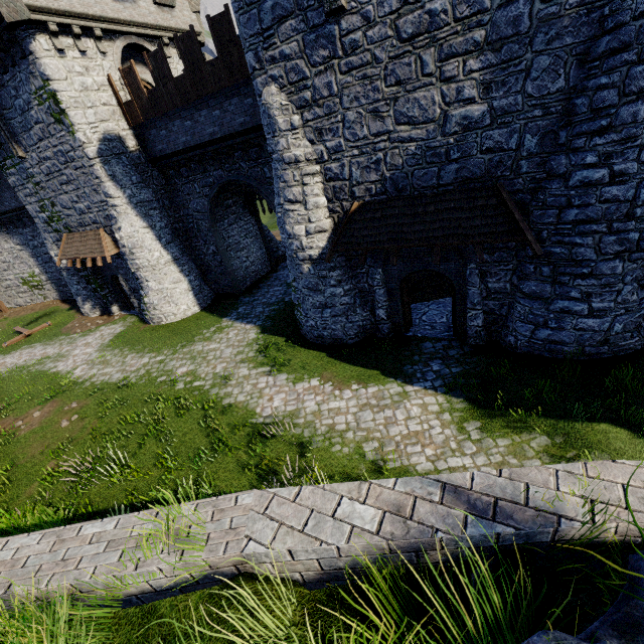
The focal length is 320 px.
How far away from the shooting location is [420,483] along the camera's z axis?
2609 mm

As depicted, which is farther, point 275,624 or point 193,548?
point 193,548

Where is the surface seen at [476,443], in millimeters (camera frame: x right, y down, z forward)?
(3894, 3057, 8117)

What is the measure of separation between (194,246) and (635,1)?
65.8 ft

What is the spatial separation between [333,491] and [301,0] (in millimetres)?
11530

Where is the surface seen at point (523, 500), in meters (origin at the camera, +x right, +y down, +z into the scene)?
(1.46, 1.29, 2.33)

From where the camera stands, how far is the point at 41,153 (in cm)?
1694

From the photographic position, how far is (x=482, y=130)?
830 cm

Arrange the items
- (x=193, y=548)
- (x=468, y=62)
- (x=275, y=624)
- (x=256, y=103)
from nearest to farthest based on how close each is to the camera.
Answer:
(x=275, y=624), (x=193, y=548), (x=468, y=62), (x=256, y=103)

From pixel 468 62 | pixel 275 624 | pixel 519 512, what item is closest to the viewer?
pixel 275 624

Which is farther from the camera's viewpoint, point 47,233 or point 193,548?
point 47,233

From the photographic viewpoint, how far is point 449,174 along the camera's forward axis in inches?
361

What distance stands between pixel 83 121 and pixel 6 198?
45.6ft

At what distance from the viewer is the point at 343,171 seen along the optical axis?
411 inches

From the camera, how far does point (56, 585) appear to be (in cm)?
255

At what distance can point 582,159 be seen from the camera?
24.3ft

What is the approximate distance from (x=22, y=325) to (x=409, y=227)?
3061cm

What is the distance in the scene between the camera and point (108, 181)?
52.7ft

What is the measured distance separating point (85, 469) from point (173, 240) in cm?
1292

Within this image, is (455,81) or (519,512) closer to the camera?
(519,512)

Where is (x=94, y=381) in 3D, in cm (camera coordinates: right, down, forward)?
(-1082, 284, 1528)

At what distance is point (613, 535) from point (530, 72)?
9255 millimetres

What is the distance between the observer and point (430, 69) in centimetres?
812
